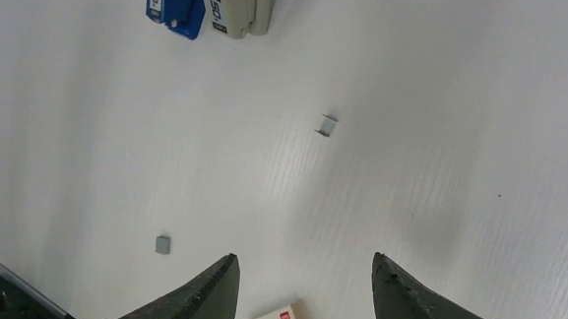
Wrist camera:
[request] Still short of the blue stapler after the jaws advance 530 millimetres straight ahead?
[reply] No.
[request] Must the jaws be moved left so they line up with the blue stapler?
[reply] Yes.
